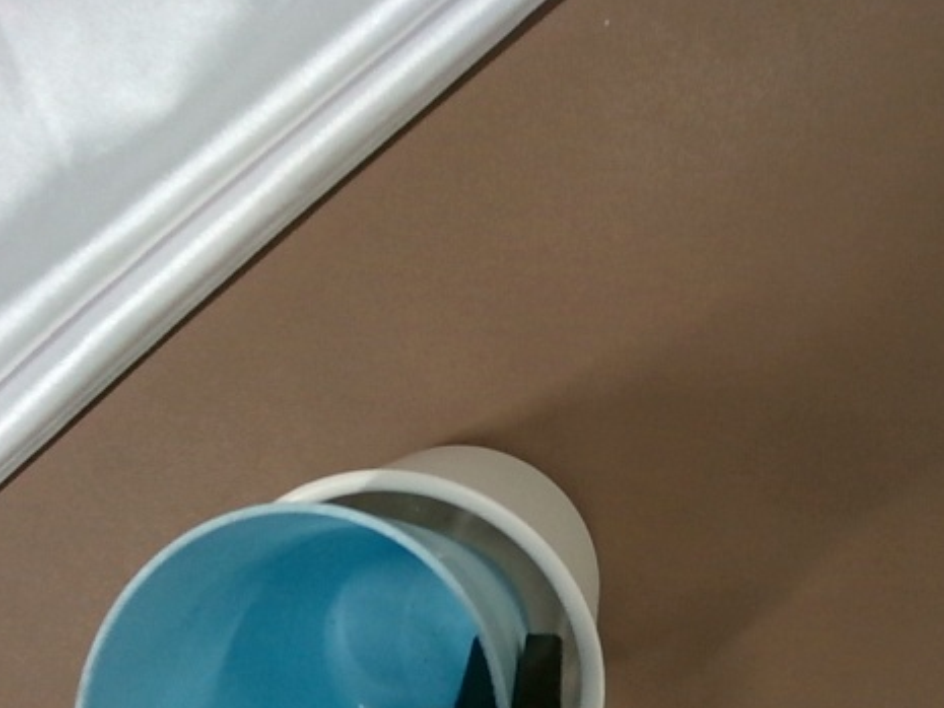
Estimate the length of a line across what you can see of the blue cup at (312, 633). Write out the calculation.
Actual span ≈ 7.9 cm
Edges: (79, 688), (510, 587)
Apparent span = √((510 − 79)² + (688 − 587)²) = 443 px
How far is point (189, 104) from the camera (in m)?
0.25
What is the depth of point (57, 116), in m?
0.25
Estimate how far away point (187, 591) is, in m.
0.15
